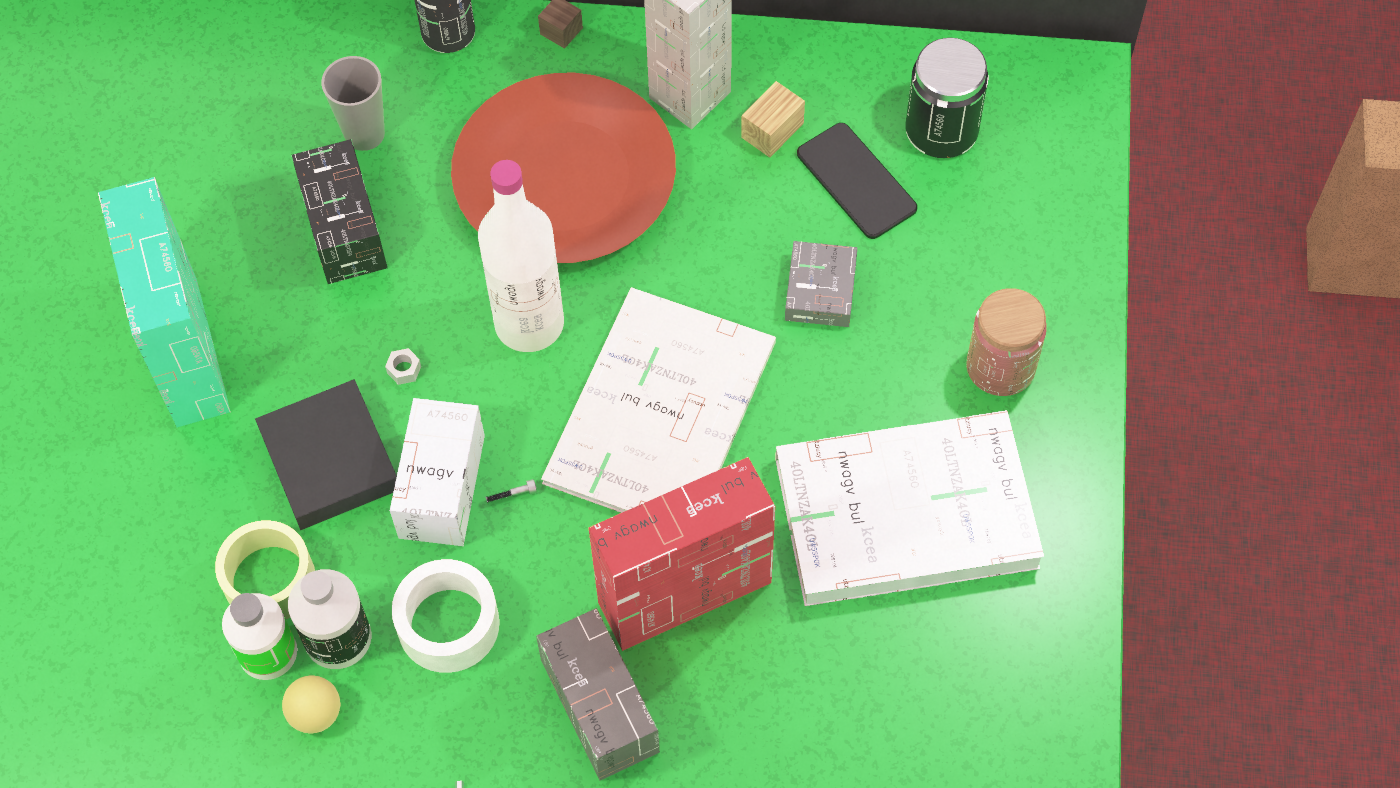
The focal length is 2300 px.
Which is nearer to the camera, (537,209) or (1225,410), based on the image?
(537,209)

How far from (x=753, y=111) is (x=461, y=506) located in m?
0.572

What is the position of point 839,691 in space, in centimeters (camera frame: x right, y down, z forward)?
(14.0, 29.8, 230.5)

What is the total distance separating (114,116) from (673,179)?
25.50 inches

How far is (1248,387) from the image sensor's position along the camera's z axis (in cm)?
341.2

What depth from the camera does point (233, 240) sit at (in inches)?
100.29

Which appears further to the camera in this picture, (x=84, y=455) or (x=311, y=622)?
(x=84, y=455)

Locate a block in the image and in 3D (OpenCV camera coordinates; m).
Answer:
(773,119), at (0.082, -0.306, 2.559)

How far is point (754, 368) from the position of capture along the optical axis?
8.055 feet

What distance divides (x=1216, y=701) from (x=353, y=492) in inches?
54.77

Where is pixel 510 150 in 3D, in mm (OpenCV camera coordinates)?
(-214, -275, 2593)

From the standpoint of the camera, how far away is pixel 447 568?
2.316 metres

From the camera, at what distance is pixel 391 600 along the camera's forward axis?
2.353 meters

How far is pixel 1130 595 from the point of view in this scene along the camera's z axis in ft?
10.712

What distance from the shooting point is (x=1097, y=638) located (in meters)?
2.328

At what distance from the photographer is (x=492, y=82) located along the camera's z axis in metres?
2.639

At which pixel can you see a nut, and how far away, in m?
(406,374), 2.451 m

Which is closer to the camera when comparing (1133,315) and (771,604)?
(771,604)

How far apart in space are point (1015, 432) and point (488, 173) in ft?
2.149
